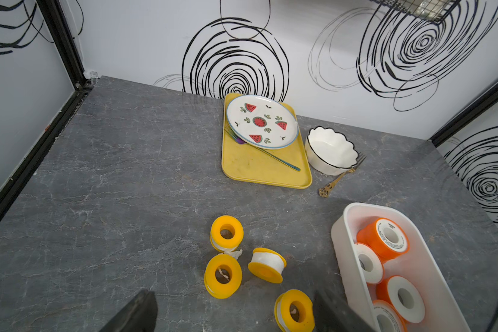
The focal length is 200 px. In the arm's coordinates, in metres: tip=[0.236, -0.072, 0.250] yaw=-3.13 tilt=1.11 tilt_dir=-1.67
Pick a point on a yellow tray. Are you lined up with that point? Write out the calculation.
Yellow tray: at (259, 176)
Where the gripper would land if lowered vertically: (196, 327)
Error right in the image ≈ 0.116 m
Error up in the image ≈ 0.274 m
Image right, in the arm's axes = (cos(yaw), sin(yaw)) = (cos(-3.13), sin(-3.13)) = (-1.000, -0.012)
Image up, in the arm's axes = (-sin(yaw), cos(yaw)) = (0.012, -1.000)
Move = error right · image right + error up · image up = 0.116 · (-1.000, -0.012) + 0.274 · (0.012, -1.000) = (-0.113, -0.275) m
New position = tip + move = (0.236, -0.072) + (-0.113, -0.275) = (0.123, -0.347) m
Length of the move = √((-0.113)² + (-0.275)²) = 0.297 m
Lined up (within 0.02 m)? 0.297 ≥ 0.02, so no
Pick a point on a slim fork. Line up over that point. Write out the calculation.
Slim fork: at (275, 157)
Where the gripper would land if lowered vertically: (196, 327)
Error right in the image ≈ 0.163 m
Error up in the image ≈ 0.334 m
Image right, in the arm's axes = (cos(yaw), sin(yaw)) = (cos(-3.13), sin(-3.13)) = (-1.000, -0.012)
Image up, in the arm's axes = (-sin(yaw), cos(yaw)) = (0.012, -1.000)
Move = error right · image right + error up · image up = 0.163 · (-1.000, -0.012) + 0.334 · (0.012, -1.000) = (-0.159, -0.336) m
New position = tip + move = (0.236, -0.072) + (-0.159, -0.336) = (0.077, -0.408) m
Length of the move = √((-0.159)² + (-0.336)²) = 0.372 m
Lined up before the move (within 0.02 m)? 0.372 ≥ 0.02, so no
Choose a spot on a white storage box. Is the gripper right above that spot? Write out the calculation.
White storage box: at (341, 225)
Where the gripper would land if lowered vertically: (196, 327)
Error right in the image ≈ 0.249 m
Error up in the image ≈ 0.146 m
Image right, in the arm's axes = (cos(yaw), sin(yaw)) = (cos(-3.13), sin(-3.13)) = (-1.000, -0.012)
Image up, in the arm's axes = (-sin(yaw), cos(yaw)) = (0.012, -1.000)
Move = error right · image right + error up · image up = 0.249 · (-1.000, -0.012) + 0.146 · (0.012, -1.000) = (-0.247, -0.149) m
New position = tip + move = (0.236, -0.072) + (-0.247, -0.149) = (-0.011, -0.221) m
Length of the move = √((-0.247)² + (-0.149)²) = 0.288 m
Lined up (within 0.02 m)? 0.288 ≥ 0.02, so no
